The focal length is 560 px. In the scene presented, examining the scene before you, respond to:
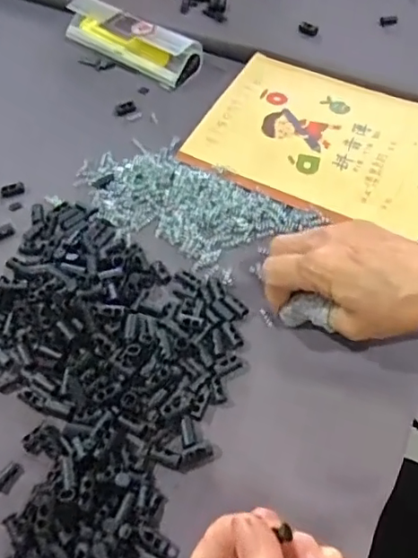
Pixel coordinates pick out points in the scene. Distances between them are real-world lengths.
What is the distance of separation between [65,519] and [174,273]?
168mm

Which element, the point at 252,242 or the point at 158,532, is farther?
the point at 252,242

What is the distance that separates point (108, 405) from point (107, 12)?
1.324ft

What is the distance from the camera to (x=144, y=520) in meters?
0.32

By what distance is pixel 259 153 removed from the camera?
0.46 meters

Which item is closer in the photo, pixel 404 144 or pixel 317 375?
pixel 317 375

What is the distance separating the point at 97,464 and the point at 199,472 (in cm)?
5.9

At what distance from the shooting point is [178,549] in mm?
321

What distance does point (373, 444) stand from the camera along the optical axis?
0.34 meters

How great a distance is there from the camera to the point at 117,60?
1.809ft

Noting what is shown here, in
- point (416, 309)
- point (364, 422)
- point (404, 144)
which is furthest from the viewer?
point (404, 144)

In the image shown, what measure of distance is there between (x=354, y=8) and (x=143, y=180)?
0.28 metres

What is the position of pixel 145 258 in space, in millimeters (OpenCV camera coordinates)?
(-46, -16, 417)

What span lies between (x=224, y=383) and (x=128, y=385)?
0.197 ft

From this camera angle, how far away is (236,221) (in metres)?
0.42

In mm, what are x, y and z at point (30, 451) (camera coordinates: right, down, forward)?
(-106, 103, 356)

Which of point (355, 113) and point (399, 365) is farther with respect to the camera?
point (355, 113)

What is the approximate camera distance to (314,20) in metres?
0.52

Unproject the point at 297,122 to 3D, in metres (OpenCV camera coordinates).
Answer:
(0.076, -0.135, 0.464)

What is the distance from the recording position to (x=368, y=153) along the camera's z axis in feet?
1.44

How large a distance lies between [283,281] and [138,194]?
0.549 ft

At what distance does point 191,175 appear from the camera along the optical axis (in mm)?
449

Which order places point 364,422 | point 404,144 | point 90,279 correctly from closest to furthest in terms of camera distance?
point 364,422, point 90,279, point 404,144
